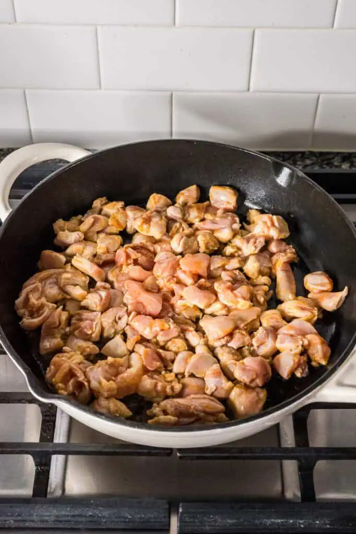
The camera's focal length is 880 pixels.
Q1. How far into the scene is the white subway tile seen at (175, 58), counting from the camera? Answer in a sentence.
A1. The depth of the white subway tile seen at (175, 58) is 82.5cm.

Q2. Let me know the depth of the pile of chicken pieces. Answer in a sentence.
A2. The depth of the pile of chicken pieces is 76.9cm.

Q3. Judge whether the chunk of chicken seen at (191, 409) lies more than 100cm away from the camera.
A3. Nope

